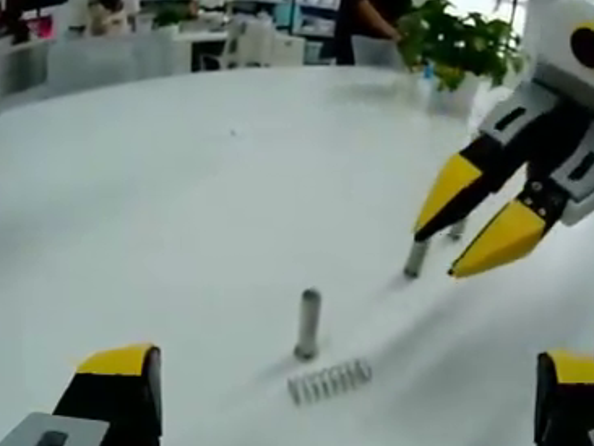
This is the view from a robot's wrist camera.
**Question:** Estimate how far point 127,4 lies from point 455,289 in the physical scene. (Unit: metres)
**Answer:** About 2.620 meters.

**Question:** In terms of distance to the camera, which is greater: point 197,438 or point 127,4?
**Answer:** Point 127,4.

**Question:** Is point 216,263 more remote from the camera than point 364,166?
**Answer:** No.

**Question:** Could you estimate how far point 455,289 is from the camera in metres?
**Answer:** About 0.281 meters.

**Question:** Need to know if point 365,78 is further from the camera than point 333,227.
**Answer:** Yes.

**Question:** From point 364,166, how far is point 333,227 in metres?
**Answer:** About 0.175 meters.

